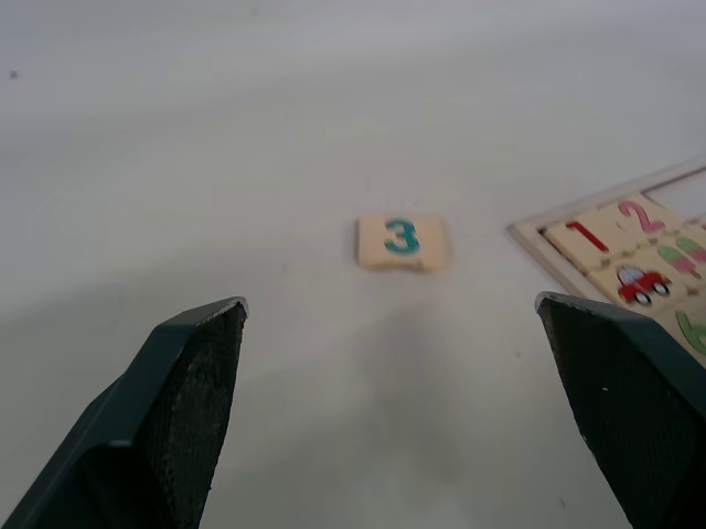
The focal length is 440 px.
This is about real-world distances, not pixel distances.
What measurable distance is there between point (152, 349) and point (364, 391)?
77 millimetres

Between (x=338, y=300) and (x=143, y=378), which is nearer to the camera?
(x=143, y=378)

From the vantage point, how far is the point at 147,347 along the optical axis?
69 millimetres

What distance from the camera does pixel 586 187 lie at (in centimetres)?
21.8

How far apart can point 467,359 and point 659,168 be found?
0.183 metres

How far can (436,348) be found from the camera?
14.5 centimetres

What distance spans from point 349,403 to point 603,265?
0.122 meters

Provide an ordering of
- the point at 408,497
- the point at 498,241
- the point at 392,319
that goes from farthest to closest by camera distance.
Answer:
1. the point at 498,241
2. the point at 392,319
3. the point at 408,497

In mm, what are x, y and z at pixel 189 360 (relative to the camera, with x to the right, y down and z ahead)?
(-26, 16, 70)

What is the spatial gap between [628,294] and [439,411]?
0.095 meters

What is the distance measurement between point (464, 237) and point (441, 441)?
0.286 feet

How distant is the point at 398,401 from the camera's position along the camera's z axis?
0.430 ft

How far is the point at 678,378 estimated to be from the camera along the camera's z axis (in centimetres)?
6.2

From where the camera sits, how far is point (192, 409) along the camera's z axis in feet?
0.227

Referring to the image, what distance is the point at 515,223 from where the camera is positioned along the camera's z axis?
0.634 ft

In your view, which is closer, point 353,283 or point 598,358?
point 598,358

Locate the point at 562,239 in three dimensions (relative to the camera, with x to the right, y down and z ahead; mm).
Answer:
(88, -9, 185)

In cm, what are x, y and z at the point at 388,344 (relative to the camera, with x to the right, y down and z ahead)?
(1.1, 2.7, 14.4)

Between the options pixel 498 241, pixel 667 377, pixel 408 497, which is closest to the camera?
pixel 667 377

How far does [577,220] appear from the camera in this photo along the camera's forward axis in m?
0.195

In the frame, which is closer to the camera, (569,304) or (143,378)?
(143,378)

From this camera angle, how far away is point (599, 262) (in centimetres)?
17.8

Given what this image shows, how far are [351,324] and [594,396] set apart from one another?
0.081m
